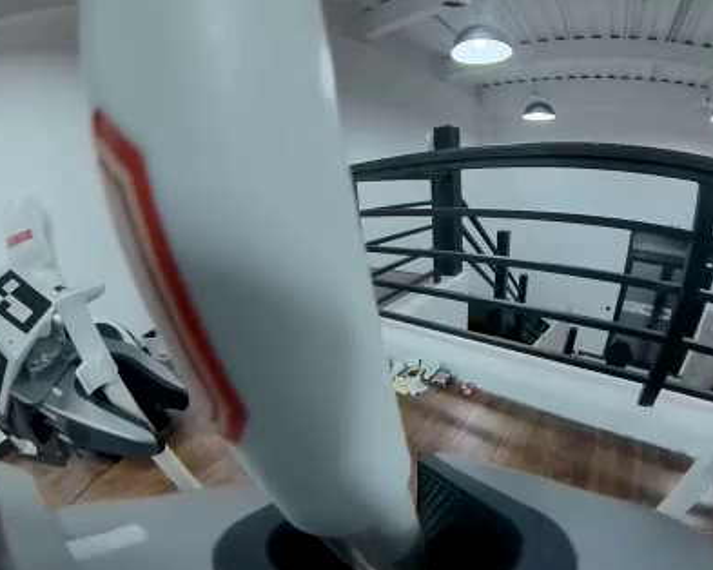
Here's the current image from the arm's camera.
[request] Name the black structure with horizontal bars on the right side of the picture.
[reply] It is a metal railing.
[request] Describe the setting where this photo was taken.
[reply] It is an indoor upper level with white walls, overlooking a lower area.
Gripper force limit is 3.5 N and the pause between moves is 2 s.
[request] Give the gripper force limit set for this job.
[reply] The gripper force limit is 3.5 N.
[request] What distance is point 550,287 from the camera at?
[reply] 4.95 m
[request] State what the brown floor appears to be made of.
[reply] Wood or wood-look planks.
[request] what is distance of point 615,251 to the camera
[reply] 3.95 m
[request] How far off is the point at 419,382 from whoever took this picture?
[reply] 1.20 m
